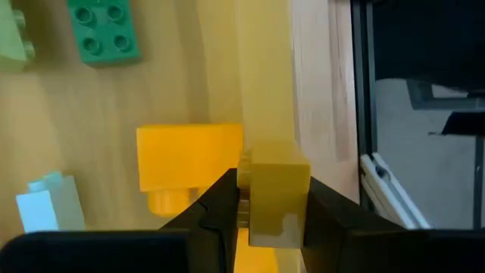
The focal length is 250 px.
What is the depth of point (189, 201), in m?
0.154
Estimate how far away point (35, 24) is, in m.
0.148
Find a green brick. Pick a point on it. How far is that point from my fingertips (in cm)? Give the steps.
Where the fingertips would meet: at (266, 181), depth ≈ 11.0 cm
Green brick: at (107, 41), depth ≈ 13.8 cm
Ahead = object depth − fingertip depth = 13.8 − 11.0 = 2.8 cm
Right of the fingertips ≈ -8.8 cm
Down from the fingertips ≈ -7.5 cm
Distance = √(ahead² + right² + down²) = √(2.8² + (-8.8)² + (-7.5)²) = 11.9 cm
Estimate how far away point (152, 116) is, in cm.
17.1
